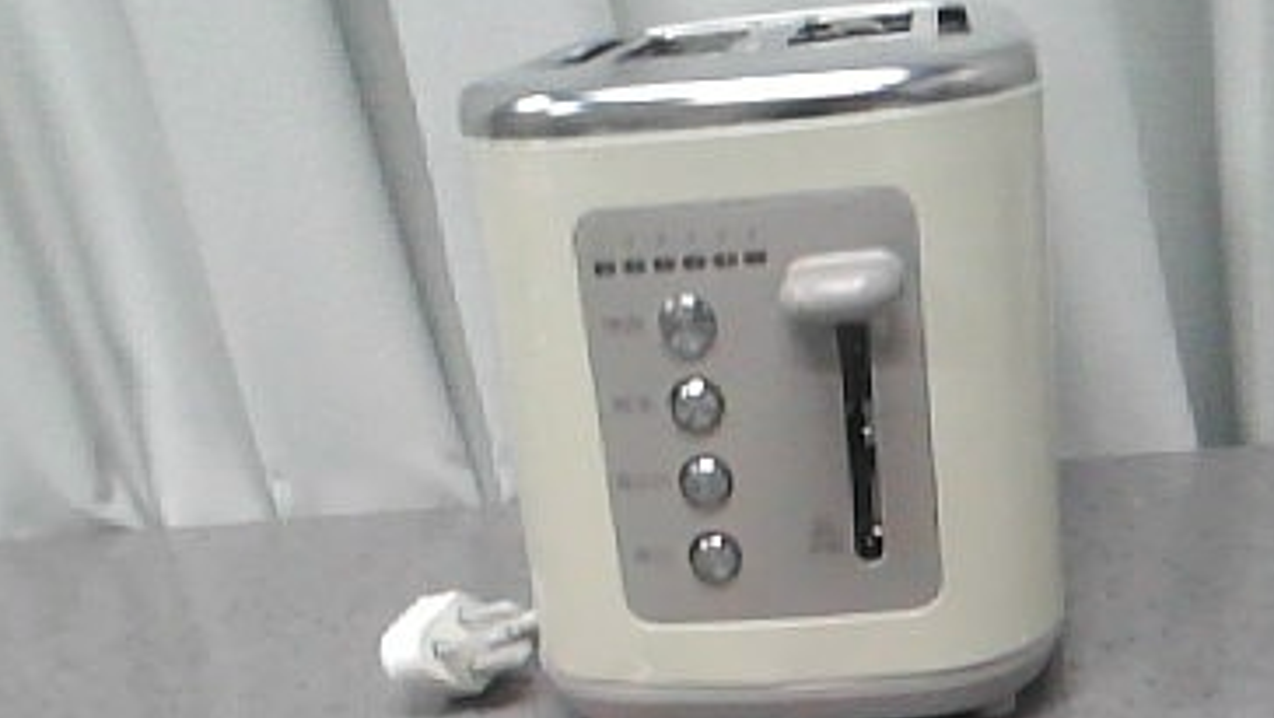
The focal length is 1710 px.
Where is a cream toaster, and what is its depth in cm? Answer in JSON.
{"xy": [764, 225], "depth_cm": 40.9}
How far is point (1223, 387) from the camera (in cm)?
69.8
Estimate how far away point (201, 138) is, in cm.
66.6
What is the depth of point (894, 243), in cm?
41.0
